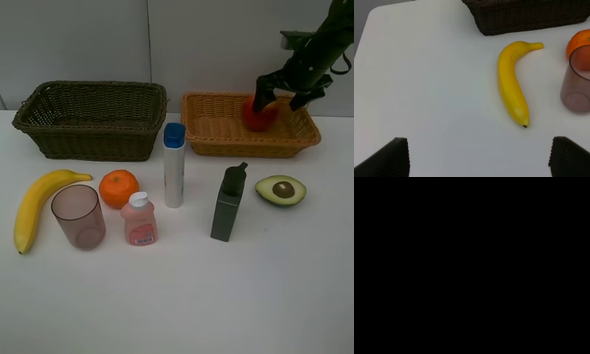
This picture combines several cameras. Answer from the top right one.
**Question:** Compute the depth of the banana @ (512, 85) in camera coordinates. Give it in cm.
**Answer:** 39.8 centimetres

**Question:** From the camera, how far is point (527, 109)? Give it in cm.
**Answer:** 37.4 centimetres

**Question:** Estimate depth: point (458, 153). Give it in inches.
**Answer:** 14.5 inches

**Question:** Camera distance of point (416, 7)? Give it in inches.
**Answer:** 24.4 inches

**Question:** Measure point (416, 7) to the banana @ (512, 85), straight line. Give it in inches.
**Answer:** 14.9 inches

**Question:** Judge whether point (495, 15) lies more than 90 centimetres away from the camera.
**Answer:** no

